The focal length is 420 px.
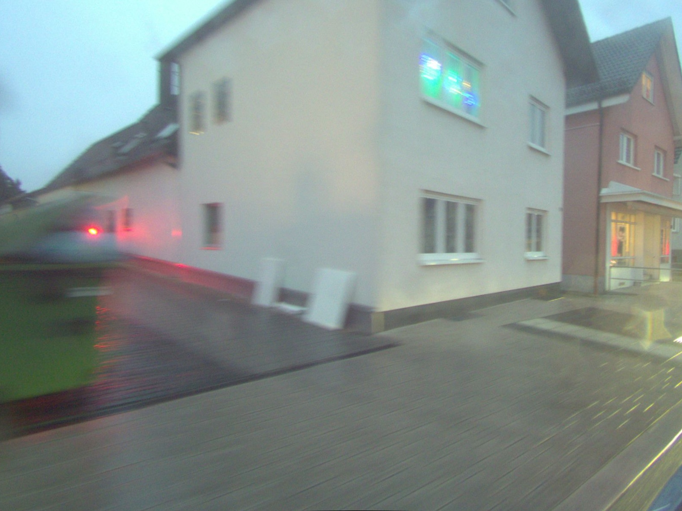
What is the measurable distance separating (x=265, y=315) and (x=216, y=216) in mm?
4081

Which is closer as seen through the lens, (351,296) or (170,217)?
(351,296)

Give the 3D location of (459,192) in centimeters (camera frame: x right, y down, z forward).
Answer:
(231, -118, 812)

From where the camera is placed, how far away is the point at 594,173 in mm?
15305

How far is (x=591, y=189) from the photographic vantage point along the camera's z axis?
15.4 meters

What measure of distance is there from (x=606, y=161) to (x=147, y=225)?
1596 cm

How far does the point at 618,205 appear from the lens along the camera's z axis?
1521 centimetres

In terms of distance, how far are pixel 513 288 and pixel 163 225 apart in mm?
9847

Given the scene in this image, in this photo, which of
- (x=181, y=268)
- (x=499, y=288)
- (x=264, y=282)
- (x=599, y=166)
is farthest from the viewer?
(x=599, y=166)

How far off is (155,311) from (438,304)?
16.6 ft

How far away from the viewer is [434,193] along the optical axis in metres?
7.67

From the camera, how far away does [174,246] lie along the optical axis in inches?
478

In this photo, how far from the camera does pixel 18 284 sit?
3190 mm

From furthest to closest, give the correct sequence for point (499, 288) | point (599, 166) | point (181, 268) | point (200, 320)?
point (599, 166) > point (181, 268) > point (499, 288) > point (200, 320)

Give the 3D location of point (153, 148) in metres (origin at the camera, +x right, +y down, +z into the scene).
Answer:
(-5.59, -3.07, 12.87)

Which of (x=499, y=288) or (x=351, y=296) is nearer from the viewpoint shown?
(x=351, y=296)

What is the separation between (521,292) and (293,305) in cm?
575

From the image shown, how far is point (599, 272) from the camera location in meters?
15.2

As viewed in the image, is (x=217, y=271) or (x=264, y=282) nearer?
(x=264, y=282)

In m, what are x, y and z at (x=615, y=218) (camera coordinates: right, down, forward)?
(10.06, -1.31, 15.08)

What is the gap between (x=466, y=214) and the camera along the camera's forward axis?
29.5ft

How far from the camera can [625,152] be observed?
16.2 meters

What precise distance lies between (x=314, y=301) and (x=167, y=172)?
7424 mm
